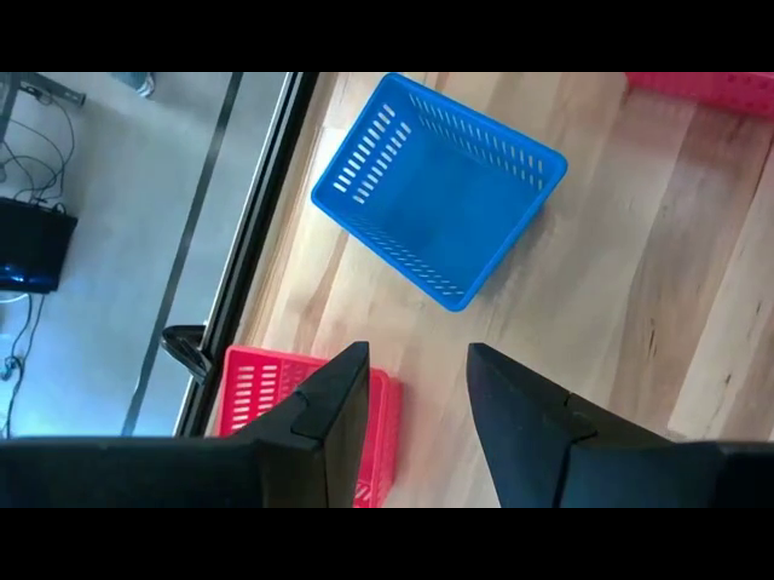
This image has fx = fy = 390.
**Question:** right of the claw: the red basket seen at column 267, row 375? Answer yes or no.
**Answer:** No

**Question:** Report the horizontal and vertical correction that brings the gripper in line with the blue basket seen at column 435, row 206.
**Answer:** Right by 27 mm; up by 13 mm

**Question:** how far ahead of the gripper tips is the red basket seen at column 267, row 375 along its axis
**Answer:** 211 mm

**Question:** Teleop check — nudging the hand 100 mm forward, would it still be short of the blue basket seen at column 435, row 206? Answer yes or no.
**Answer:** Yes

